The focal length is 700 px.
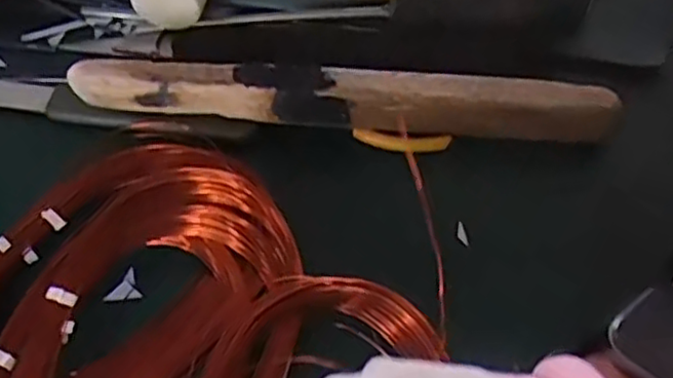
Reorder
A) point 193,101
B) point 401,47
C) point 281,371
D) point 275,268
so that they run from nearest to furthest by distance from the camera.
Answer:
point 281,371 → point 275,268 → point 193,101 → point 401,47

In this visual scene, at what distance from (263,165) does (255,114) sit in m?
0.100

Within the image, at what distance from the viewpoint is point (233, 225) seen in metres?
0.330

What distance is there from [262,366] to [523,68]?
220mm

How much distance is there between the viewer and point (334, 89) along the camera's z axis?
351 millimetres

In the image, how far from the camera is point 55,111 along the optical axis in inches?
15.50

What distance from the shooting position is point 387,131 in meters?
0.363

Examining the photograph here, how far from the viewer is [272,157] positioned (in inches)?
17.91

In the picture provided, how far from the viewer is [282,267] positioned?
0.325 metres

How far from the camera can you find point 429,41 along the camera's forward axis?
1.304ft

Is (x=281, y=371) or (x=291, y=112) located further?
(x=291, y=112)

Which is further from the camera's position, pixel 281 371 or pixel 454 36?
pixel 454 36

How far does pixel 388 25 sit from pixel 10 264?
0.775 feet

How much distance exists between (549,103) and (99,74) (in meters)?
0.226

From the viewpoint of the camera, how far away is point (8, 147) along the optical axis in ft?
1.344

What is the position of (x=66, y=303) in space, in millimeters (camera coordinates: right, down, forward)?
(-119, 51, 309)

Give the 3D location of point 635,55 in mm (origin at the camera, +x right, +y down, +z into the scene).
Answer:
(161, -72, 378)

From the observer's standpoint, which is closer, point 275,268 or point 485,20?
point 275,268

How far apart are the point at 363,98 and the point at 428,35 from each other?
7.3 centimetres

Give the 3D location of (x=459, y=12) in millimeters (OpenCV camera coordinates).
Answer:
(67, -97, 385)

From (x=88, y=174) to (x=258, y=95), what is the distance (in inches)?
3.63

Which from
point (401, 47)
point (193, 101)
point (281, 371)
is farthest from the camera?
point (401, 47)

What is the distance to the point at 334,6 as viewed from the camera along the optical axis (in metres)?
0.404
